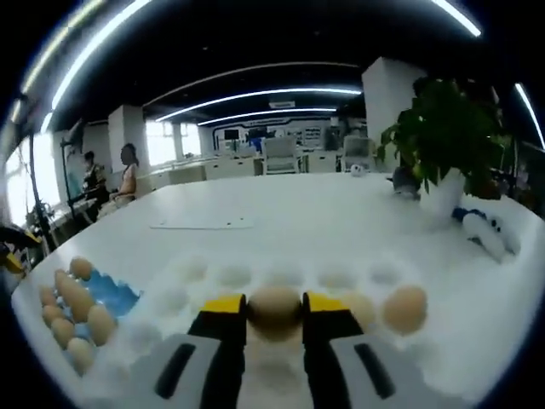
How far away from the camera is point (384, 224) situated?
1.019 ft

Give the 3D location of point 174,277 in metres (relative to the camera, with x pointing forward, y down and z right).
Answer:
(0.175, 0.078, -0.117)

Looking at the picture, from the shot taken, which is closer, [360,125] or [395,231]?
[395,231]

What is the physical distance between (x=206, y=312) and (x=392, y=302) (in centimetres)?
12.9

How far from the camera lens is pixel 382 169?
230.6 centimetres

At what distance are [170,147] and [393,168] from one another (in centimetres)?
601.3

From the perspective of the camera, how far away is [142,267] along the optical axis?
0.767ft

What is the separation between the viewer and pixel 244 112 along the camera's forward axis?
5361mm

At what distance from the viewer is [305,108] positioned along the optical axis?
17.425 ft

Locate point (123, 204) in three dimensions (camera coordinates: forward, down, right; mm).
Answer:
(1535, -67, -1771)

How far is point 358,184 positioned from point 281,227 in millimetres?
425

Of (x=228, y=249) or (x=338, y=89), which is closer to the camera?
(x=228, y=249)

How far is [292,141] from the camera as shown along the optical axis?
2290 mm

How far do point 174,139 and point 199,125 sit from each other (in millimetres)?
1044

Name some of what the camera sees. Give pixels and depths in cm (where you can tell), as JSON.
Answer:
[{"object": "potted plant", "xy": [439, 129]}, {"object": "blue egg tray", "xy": [112, 294]}, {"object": "white tray", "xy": [230, 273], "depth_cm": 18.4}, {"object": "flat sheet", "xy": [203, 223], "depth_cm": 39.1}, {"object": "brown egg", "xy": [273, 312], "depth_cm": 9.8}]

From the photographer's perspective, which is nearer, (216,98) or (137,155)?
(137,155)

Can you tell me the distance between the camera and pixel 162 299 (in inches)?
5.41

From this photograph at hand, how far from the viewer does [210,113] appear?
17.397 ft
